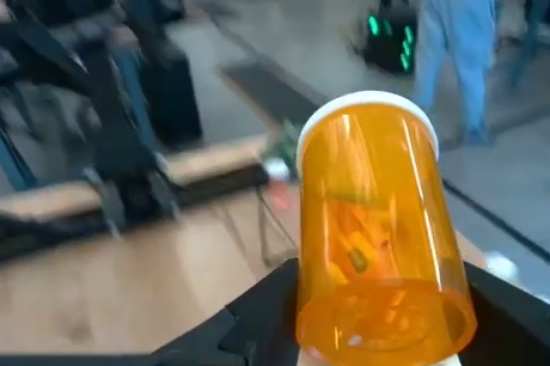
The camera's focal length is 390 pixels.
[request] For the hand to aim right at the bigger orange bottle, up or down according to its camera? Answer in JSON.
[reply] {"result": "up"}
